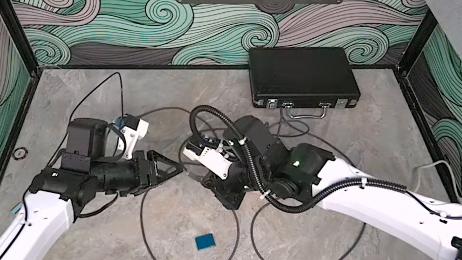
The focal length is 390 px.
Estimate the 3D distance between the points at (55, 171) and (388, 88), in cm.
99.9
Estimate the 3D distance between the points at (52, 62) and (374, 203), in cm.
107.7
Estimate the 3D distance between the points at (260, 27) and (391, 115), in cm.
45.7
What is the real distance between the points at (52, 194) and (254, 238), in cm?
50.5
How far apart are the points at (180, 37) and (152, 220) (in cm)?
55.1
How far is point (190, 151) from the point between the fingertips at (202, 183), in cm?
11.8
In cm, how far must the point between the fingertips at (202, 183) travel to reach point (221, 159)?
12.1
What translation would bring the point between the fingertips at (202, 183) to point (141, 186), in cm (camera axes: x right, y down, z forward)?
-10.5, -1.9, -11.1
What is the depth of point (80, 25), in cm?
114.8
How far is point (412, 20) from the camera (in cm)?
116.2
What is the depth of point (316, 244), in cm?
88.1
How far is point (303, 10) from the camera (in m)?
1.128
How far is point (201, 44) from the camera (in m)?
1.208
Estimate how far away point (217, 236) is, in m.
0.896
